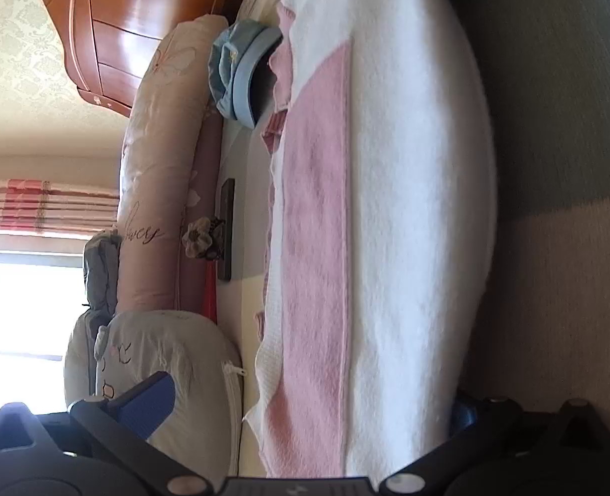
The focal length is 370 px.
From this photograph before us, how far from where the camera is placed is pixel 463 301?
4.66 inches

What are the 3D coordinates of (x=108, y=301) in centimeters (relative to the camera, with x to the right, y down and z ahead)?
(-40.6, 10.3, 68.8)

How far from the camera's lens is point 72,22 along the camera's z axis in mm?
917

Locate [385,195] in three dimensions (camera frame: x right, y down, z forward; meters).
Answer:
(0.037, -0.024, 0.166)

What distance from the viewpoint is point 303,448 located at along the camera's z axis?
22.9 cm

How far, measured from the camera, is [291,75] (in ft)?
1.052

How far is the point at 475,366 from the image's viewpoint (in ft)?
0.425

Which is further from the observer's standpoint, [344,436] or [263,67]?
[263,67]

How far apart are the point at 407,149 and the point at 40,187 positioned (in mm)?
2579

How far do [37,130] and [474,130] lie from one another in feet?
8.041

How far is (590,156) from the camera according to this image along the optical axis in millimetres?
91

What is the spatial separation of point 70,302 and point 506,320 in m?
2.661

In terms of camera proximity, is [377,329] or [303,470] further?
[303,470]

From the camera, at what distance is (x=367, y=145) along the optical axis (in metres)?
0.182

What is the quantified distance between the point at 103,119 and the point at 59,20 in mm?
917

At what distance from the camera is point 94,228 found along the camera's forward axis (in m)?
2.072

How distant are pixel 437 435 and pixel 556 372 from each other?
4.6 cm

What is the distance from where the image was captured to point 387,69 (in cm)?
16.5

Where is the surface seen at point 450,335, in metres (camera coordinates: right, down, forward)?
(0.050, 0.029, 0.118)

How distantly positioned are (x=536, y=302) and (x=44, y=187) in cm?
263.1

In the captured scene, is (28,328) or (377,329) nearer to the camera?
(377,329)

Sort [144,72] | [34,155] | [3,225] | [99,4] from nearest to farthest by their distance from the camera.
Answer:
1. [99,4]
2. [144,72]
3. [3,225]
4. [34,155]

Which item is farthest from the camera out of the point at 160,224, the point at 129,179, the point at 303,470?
the point at 129,179
